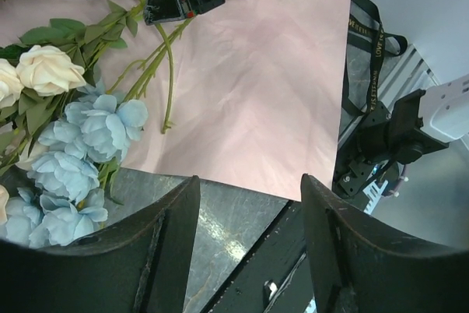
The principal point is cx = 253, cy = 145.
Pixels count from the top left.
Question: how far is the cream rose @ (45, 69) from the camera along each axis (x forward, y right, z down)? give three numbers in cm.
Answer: [25.5, -17.6, -6.4]

